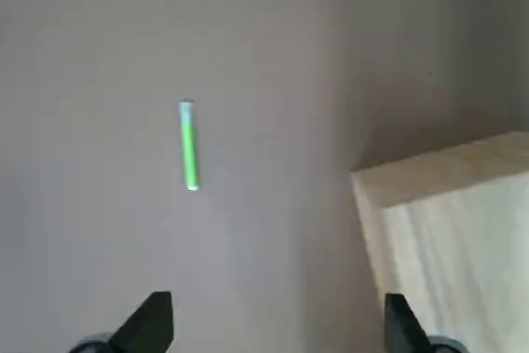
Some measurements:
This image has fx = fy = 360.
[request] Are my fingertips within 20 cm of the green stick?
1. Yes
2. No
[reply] 2
